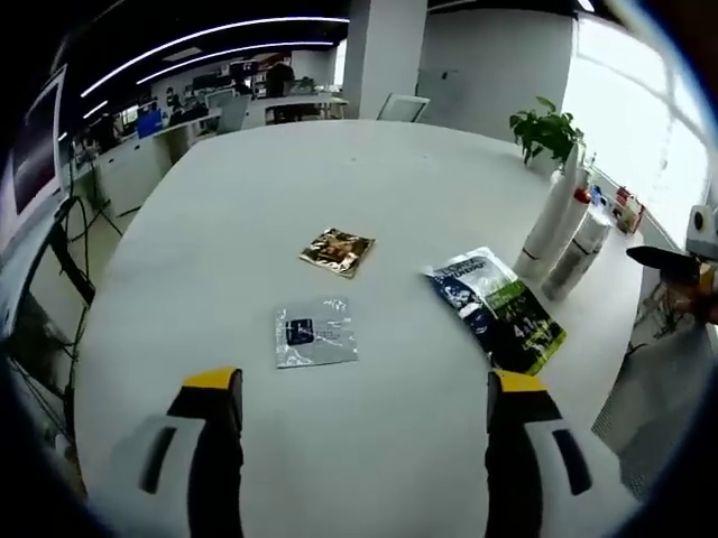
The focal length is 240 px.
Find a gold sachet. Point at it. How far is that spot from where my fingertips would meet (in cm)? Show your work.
Where the fingertips would meet: at (358, 359), depth ≈ 12.4 cm
Gold sachet: at (337, 251), depth ≈ 26.1 cm
Ahead = object depth − fingertip depth = 26.1 − 12.4 = 13.7 cm
Right of the fingertips ≈ -2.7 cm
Down from the fingertips ≈ -6.9 cm
Straight-line distance = √(ahead² + right² + down²) = √(13.7² + (-2.7)² + (-6.9)²) = 15.6 cm
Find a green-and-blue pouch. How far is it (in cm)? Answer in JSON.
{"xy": [498, 308], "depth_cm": 21.4}
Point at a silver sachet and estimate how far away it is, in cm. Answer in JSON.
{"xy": [314, 332], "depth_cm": 18.9}
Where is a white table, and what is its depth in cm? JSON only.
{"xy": [370, 191], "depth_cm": 37.7}
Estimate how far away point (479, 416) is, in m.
0.14
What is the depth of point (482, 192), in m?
0.44
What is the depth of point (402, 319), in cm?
20.5
